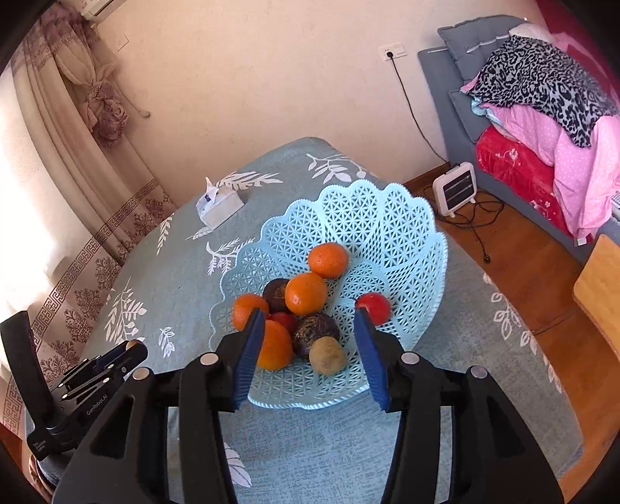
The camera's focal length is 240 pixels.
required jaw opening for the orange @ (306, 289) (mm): 38
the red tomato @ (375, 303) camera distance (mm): 169
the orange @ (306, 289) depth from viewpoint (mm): 199
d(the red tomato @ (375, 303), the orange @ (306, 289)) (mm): 60
